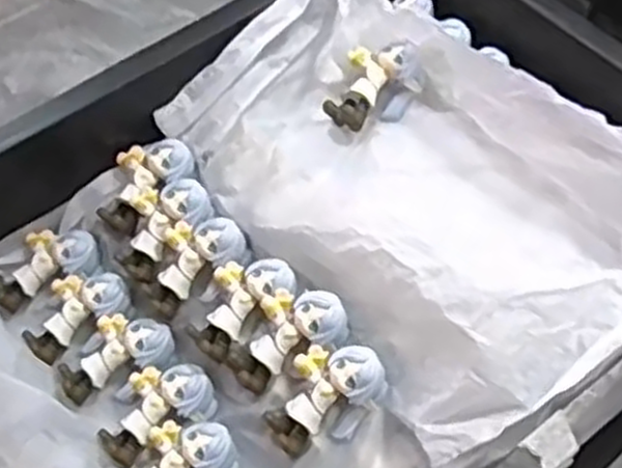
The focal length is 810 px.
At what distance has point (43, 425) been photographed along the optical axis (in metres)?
0.390

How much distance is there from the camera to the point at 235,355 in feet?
1.351

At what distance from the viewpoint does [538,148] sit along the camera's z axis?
1.375 ft

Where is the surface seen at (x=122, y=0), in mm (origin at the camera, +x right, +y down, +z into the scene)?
(-146, -180, 640)

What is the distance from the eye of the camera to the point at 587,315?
0.371 m

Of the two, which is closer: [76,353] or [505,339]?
[505,339]

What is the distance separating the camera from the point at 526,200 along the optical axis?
0.425 m

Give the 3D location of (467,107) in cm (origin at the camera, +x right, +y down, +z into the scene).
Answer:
(8.3, -6.7, 44.6)

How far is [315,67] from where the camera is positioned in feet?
1.590

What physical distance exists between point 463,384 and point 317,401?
0.069 m

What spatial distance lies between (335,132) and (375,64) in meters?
0.044

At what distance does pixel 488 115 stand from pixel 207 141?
15.6 centimetres

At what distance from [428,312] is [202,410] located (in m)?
0.129

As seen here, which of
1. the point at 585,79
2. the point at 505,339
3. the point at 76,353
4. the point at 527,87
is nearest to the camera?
the point at 505,339

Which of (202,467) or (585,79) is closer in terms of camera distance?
(202,467)

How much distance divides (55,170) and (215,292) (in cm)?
14.3

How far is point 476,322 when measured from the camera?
0.365 metres

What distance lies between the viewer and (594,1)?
0.581 meters

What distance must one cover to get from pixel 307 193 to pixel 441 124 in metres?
0.088

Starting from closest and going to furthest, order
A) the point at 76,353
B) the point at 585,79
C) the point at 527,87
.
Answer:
1. the point at 527,87
2. the point at 76,353
3. the point at 585,79

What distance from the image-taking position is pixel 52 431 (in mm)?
390

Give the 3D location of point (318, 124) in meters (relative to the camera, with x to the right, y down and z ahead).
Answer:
(0.004, -0.062, 0.471)

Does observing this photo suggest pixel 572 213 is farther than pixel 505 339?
Yes
